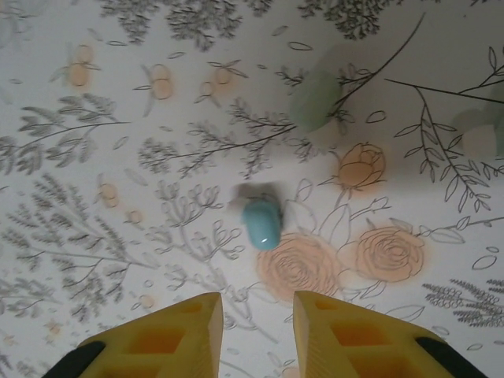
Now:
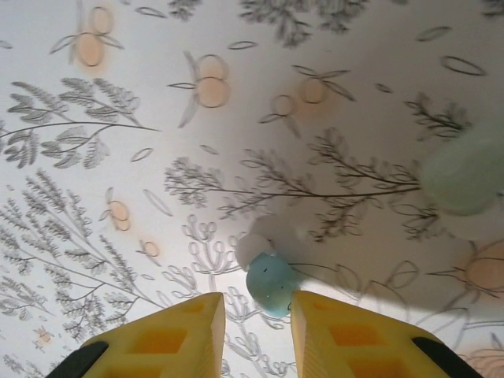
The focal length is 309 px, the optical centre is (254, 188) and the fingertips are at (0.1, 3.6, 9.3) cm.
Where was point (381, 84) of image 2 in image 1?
[260, 64]
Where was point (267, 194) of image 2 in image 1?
[208, 152]
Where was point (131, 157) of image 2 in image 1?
[113, 146]
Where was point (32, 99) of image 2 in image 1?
[38, 118]
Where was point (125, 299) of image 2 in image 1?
[120, 268]
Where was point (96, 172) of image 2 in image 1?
[88, 164]
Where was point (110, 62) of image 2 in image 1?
[93, 80]
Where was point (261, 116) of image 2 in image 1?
[195, 99]
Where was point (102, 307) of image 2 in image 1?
[102, 282]
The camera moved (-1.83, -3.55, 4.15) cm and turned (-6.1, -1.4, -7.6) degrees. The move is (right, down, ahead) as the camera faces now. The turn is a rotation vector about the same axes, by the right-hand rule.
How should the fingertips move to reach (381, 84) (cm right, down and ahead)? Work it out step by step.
In image 1: (260, 64)
Lens distortion: small
With the camera's turn undone = (260, 64) rotated by (6.1, 1.4, 7.6) degrees = (287, 26)
Parallax in x = 287 - 381 = -94 px
Pixels from centre = 287 - 254 = 33 px
Depth = (focal length × move right - pixels from centre × move ahead) / parallax = (309 × (-1.83) - 33 × 4.15) / (-94) = (-565.47 - 136.95) / (-94) = -702.42 / (-94) = 7.5 cm
Right of the camera = (x - centre x) × depth / focal length = (381 - 254) × 7.5 / 309 = 3.1 cm
Down from the camera = (y - centre y) × depth / focal length = (84 - 188) × 7.5 / 309 = -2.5 cm
Offset = (right, down, depth) - fingertips = (3.1, -2.5, 7.5) - (0.1, 3.6, 9.3) = (3.0, -6.1, -1.8) cm
Between the fingers? no
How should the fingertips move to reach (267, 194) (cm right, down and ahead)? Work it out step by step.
In image 1: (208, 152)
Lens distortion: small
With the camera's turn undone = (208, 152) rotated by (6.1, 1.4, 7.6) degrees = (222, 113)
Parallax in y = 113 - 194 = -81 px
Pixels from centre = 113 - 188 = -75 px
Depth = (focal length × move down - pixels from centre × move ahead) / parallax = (309 × (-3.55) - (-75) × 4.15) / (-81) = (-1096.95 - (-311.25)) / (-81) = -785.7 / (-81) = 9.7 cm
Right of the camera = (x - centre x) × depth / focal length = (267 - 254) × 9.7 / 309 = 0.4 cm
Down from the camera = (y - centre y) × depth / focal length = (194 - 188) × 9.7 / 309 = 0.2 cm
Offset = (right, down, depth) - fingertips = (0.4, 0.2, 9.7) - (0.1, 3.6, 9.3) = (0.3, -3.4, 0.4) cm
Between the fingers? no
